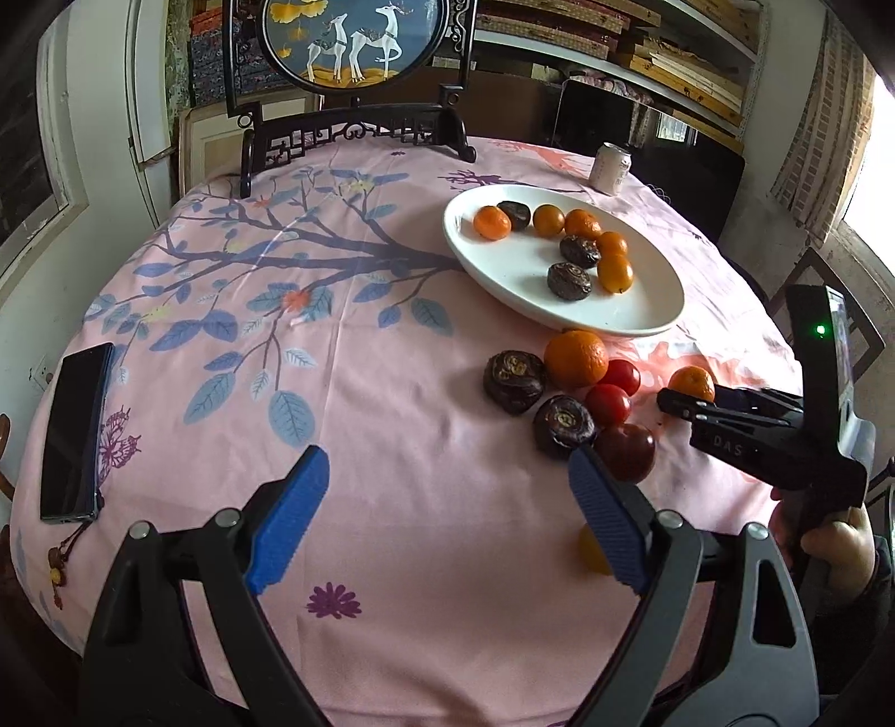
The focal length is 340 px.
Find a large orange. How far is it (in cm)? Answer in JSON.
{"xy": [576, 359], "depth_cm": 20.5}
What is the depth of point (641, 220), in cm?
44.4
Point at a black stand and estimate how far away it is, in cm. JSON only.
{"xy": [274, 142], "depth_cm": 41.6}
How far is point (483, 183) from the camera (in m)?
0.448
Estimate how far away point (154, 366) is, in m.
0.196
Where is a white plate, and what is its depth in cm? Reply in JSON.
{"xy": [510, 266], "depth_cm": 30.6}
